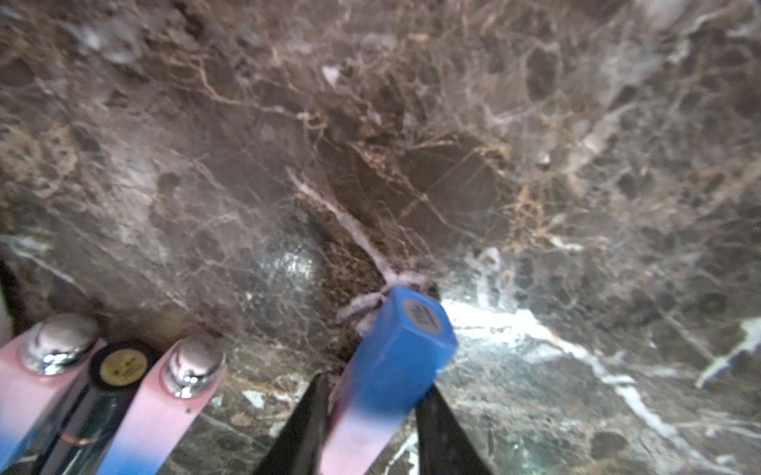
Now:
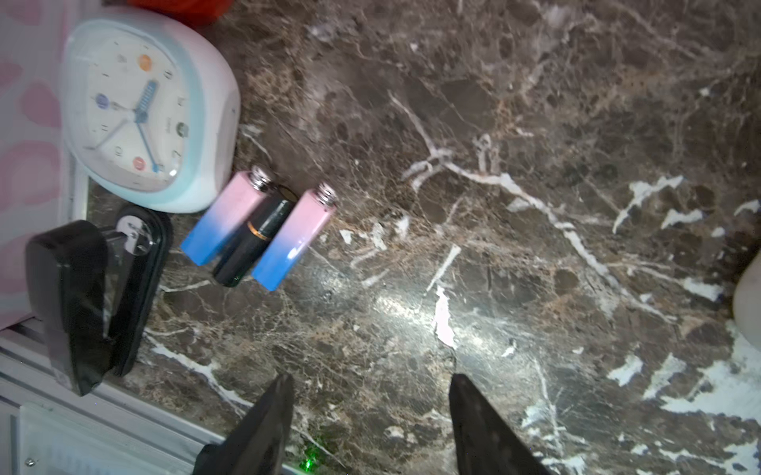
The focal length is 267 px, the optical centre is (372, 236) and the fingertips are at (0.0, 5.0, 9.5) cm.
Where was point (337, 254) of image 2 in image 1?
[244, 420]
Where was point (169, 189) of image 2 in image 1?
out of view
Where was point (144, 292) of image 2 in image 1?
out of view
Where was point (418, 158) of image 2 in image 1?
[363, 289]
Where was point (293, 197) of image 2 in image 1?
[140, 363]
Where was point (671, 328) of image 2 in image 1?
out of view
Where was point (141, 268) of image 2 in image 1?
out of view
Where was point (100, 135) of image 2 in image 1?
out of view
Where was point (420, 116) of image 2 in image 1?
[361, 218]
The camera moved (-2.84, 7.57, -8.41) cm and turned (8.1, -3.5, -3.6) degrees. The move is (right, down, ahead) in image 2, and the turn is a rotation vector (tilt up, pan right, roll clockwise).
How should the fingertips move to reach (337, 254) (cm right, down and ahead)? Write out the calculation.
In image 1: (244, 420)
Lens distortion: small
With the camera's turn undone = (244, 420) rotated by (-8.1, 3.5, 3.6) degrees = (237, 466)
Shift in y = 466 - 254 = 212 px
Pixels from centre = 466 - 236 = 230 px
Depth = (focal length × move down - pixels from centre × move ahead) / shift = (267 × 7.57 - 230 × (-8.41)) / 212 = (2021.19 - (-1934.3)) / 212 = 3955.49 / 212 = 18.7 cm
Right of the camera ≈ -2.4 cm
Down from the camera ≈ 1.1 cm
From the fingertips = (right, down, depth) - fingertips = (-2.4, 1.1, 18.7) - (0.0, 5.0, 9.5) = (-2.4, -3.9, 9.2) cm
If I closed now, would that point be between the fingertips? no
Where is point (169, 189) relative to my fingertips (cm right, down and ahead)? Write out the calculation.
In image 1: out of view, so can't triangulate
Depth ≈ 15.8 cm
Right of the camera ≈ -12.0 cm
Down from the camera ≈ -2.6 cm
From the fingertips = (right, down, depth) - fingertips = (-12.0, -2.6, 15.8) - (0.0, 5.0, 9.5) = (-12.0, -7.6, 6.3) cm
If I closed now, would that point be between the fingertips? no
